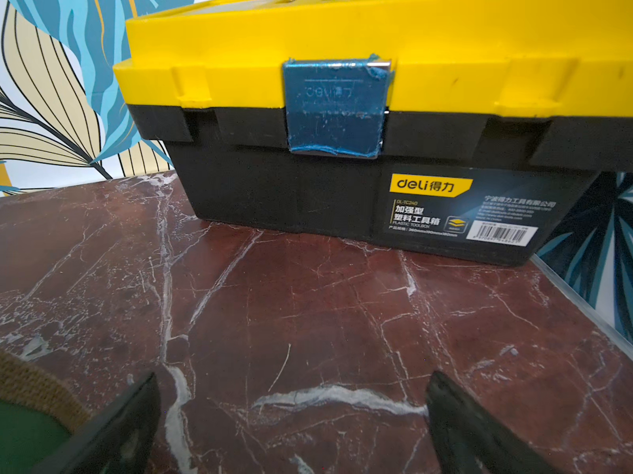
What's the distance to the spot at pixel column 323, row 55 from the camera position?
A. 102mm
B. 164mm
B
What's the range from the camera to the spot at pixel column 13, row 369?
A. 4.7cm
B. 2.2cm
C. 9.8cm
C
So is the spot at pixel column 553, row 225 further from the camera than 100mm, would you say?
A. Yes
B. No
A
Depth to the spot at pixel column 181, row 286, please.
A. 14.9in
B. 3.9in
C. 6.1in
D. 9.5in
D
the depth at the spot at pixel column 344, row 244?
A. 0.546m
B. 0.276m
B
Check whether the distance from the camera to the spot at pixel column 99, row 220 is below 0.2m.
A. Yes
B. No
B
